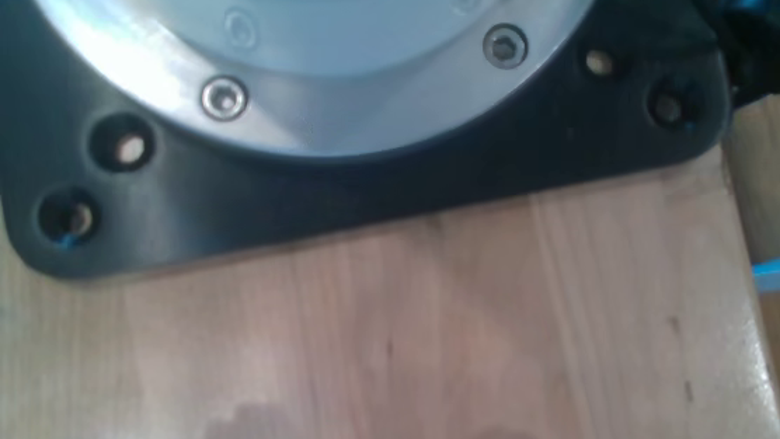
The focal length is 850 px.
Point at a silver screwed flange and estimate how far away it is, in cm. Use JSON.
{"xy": [324, 52], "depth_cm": 12.1}
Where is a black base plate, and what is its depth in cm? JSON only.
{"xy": [352, 206], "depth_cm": 17.3}
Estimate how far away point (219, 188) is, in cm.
17.0
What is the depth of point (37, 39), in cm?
17.0
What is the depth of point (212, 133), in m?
0.154
